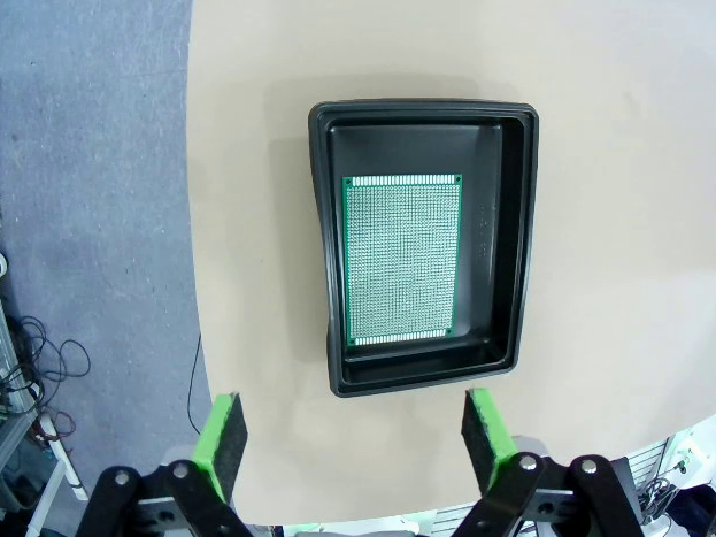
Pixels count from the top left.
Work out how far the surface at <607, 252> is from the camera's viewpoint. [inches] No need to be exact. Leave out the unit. 12
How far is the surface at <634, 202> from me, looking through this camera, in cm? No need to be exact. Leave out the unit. 30
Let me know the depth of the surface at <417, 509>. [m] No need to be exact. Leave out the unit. 0.38
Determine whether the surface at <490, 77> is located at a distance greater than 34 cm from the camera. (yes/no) No
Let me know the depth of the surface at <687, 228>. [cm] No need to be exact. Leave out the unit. 32
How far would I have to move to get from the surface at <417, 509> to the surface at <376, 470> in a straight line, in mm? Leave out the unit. 86
